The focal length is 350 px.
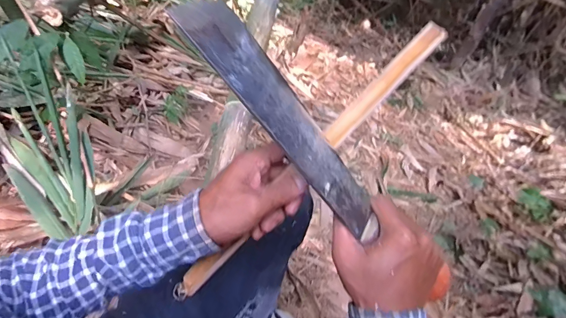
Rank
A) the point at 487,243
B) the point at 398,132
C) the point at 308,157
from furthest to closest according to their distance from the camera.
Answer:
the point at 398,132 > the point at 487,243 > the point at 308,157

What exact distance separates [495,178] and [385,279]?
1843 mm

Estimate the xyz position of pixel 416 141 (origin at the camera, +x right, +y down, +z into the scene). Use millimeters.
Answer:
(834, -110, 2272)

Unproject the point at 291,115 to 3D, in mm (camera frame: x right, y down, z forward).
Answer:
(7, -36, 289)

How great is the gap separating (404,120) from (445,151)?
0.441 meters

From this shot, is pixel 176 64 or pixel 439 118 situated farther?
pixel 439 118

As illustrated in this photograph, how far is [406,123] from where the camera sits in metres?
2.443

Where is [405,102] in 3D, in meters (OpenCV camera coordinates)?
(0.905, -0.421, 2.672)

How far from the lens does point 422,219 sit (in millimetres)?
1606

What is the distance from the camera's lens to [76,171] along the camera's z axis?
0.654 m

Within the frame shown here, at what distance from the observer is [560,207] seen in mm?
1500

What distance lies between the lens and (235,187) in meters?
0.300

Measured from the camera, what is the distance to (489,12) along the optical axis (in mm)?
2401

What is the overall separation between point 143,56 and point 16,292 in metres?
1.406

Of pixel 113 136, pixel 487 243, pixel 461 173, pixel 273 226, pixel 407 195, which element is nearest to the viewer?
pixel 273 226

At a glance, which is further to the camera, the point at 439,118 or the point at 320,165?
the point at 439,118

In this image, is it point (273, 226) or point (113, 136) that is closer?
point (273, 226)

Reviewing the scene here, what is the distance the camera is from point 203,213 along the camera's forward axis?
0.958 ft

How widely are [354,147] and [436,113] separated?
3.257ft

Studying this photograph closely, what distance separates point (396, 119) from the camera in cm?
248.7

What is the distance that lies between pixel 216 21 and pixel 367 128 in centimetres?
200.7

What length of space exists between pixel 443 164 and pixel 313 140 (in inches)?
78.21

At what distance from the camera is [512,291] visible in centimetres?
113.9
